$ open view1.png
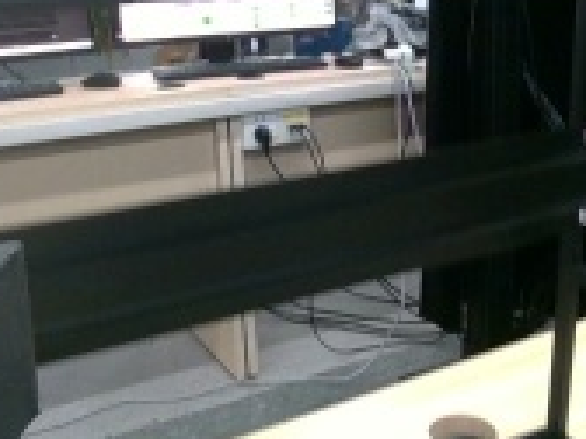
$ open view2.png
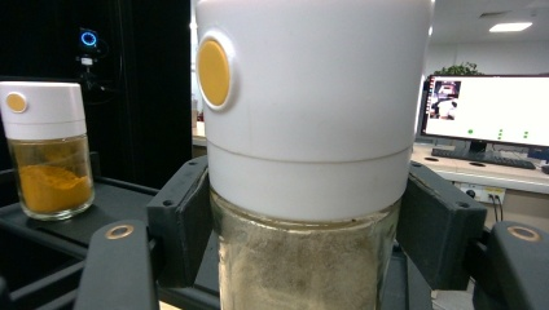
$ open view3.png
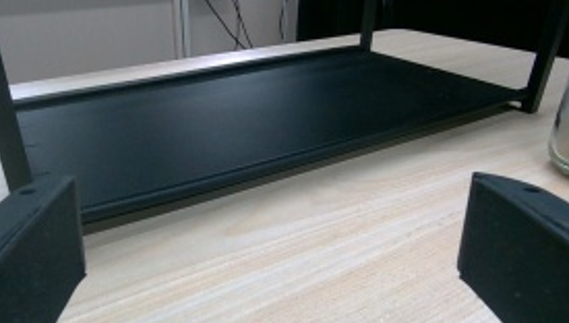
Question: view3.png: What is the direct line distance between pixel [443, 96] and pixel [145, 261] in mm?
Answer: 385 mm

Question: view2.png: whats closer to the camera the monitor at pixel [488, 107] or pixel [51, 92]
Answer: pixel [51, 92]

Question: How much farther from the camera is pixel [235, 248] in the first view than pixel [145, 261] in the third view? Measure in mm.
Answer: 71 mm

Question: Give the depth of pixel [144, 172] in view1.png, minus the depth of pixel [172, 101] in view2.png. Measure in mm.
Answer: 250 mm

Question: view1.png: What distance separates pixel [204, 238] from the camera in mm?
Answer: 312 mm

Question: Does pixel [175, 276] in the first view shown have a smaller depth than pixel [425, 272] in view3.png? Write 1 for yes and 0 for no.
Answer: 0

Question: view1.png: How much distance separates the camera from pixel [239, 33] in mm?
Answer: 1903 mm

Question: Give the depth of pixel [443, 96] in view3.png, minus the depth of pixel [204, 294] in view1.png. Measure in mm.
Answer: 190 mm

